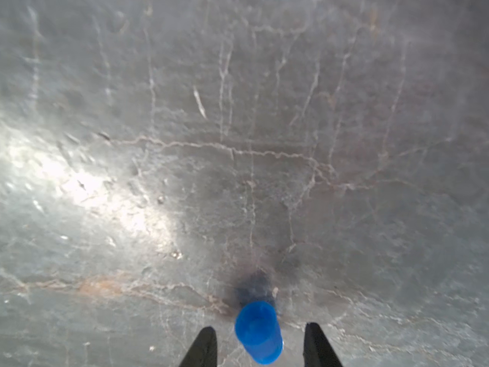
Depth reading at the loose stopper?
[A] 5.2 centimetres [B] 9.5 centimetres [C] 2.8 centimetres
Answer: [B]
What's the grasp width for the loose stopper?
[A] 5.4 centimetres [B] 1.7 centimetres [C] 3.0 centimetres
Answer: [B]
